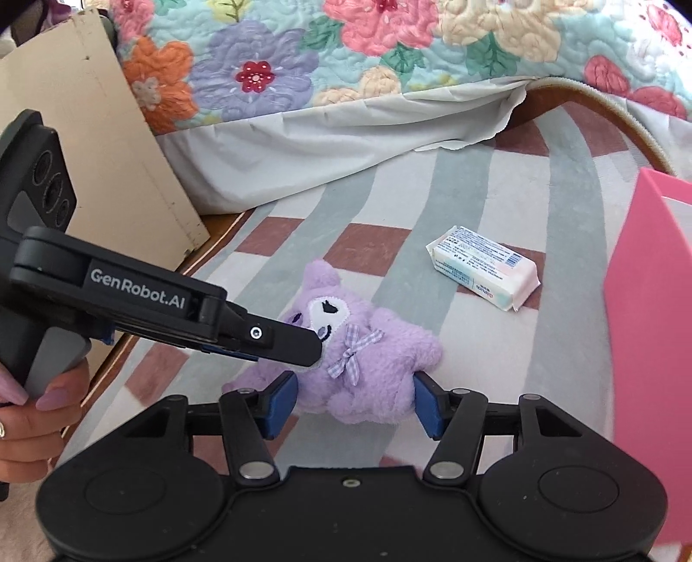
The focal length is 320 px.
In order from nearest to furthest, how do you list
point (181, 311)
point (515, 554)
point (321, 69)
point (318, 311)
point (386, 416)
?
1. point (515, 554)
2. point (181, 311)
3. point (386, 416)
4. point (318, 311)
5. point (321, 69)

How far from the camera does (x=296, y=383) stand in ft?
0.47

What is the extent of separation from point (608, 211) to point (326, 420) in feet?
1.07

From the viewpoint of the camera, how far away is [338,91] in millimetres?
323

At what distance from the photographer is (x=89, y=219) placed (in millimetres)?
261

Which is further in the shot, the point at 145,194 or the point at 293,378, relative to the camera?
the point at 145,194

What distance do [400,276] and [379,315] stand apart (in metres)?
0.12

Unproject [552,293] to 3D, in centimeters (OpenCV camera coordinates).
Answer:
(16.0, -0.8, 21.9)

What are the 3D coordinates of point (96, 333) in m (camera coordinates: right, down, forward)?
(-0.111, 0.013, 0.107)

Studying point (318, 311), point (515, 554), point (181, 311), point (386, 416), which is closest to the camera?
point (515, 554)

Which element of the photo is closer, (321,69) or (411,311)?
(411,311)

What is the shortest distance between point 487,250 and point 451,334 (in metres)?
0.07

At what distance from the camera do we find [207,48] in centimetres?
27.0

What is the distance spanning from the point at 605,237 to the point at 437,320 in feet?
0.65

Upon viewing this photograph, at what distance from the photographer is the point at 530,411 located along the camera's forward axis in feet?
0.25

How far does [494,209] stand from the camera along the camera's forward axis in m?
0.30

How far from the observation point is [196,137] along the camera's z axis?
365 mm

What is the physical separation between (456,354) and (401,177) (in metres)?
0.23

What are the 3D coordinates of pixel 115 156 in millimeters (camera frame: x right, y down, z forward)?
(-271, -170, 269)

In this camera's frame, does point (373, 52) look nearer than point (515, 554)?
No

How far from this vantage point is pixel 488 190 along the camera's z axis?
1.007 ft

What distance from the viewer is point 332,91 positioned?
32.3 cm

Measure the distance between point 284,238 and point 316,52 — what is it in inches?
9.31
